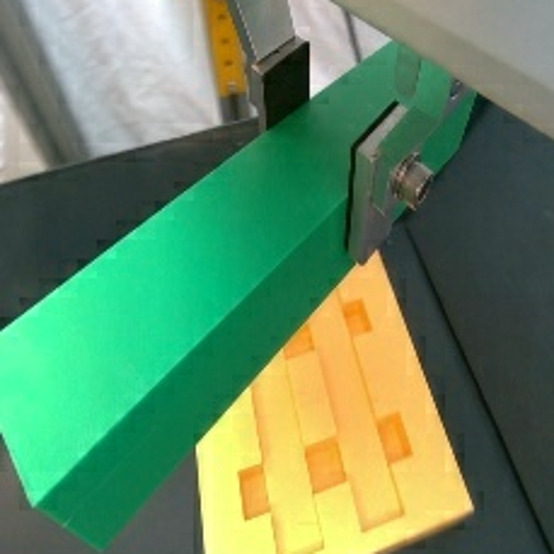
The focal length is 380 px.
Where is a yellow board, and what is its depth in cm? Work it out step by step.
Position in the image: (339, 458)
Edge pixels: (201, 472), (427, 388)
Span in pixels = √((427 − 201)² + (472 − 388)²) = 241 px
Physical span ≈ 22.5 cm
Depth = focal length × physical span / span in pixels = 380 × 22.5 / 241 = 35.5 cm
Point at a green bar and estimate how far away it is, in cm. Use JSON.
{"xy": [107, 383], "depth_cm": 9.4}
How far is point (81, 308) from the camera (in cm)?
10.4
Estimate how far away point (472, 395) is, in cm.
42.5
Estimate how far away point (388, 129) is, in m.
0.120
